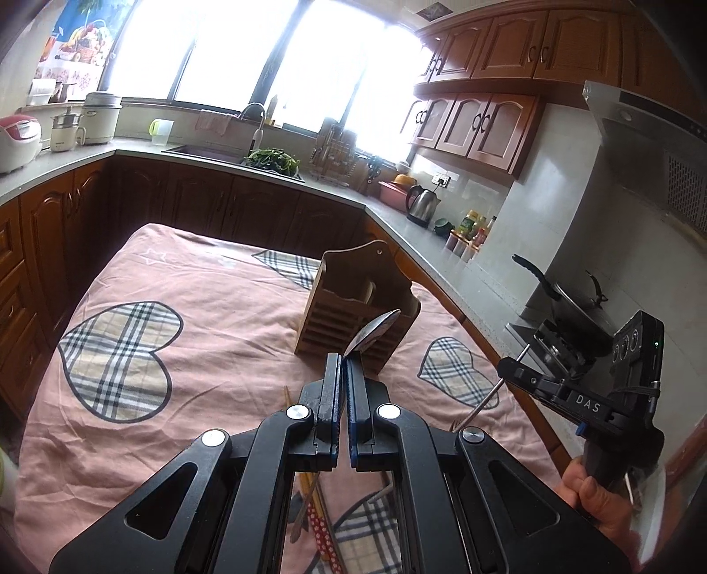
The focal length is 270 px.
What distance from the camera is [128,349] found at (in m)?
0.260

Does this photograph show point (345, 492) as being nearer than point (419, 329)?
Yes

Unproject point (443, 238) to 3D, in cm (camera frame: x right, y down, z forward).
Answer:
(60.8, -30.3, 150.3)

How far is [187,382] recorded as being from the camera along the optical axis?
0.877 ft

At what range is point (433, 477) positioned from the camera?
0.161 ft

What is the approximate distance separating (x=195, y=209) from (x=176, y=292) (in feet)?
3.393

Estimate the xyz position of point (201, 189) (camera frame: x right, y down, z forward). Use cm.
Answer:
(-68.6, -49.9, 116.4)

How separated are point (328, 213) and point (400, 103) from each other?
1.277 meters

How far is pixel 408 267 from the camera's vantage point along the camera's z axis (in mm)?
1009

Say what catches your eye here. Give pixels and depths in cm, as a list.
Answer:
- kettle (423, 204): 153.3 cm
- metal spoon (374, 331): 12.4 cm

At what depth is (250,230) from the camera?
53.70 inches

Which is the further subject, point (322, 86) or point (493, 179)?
point (322, 86)

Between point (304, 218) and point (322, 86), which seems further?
point (322, 86)

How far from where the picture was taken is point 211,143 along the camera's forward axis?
1465 mm

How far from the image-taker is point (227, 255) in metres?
0.551

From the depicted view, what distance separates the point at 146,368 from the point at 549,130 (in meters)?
1.401

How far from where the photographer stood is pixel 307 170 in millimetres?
1671

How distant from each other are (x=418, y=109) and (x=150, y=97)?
1.983 metres
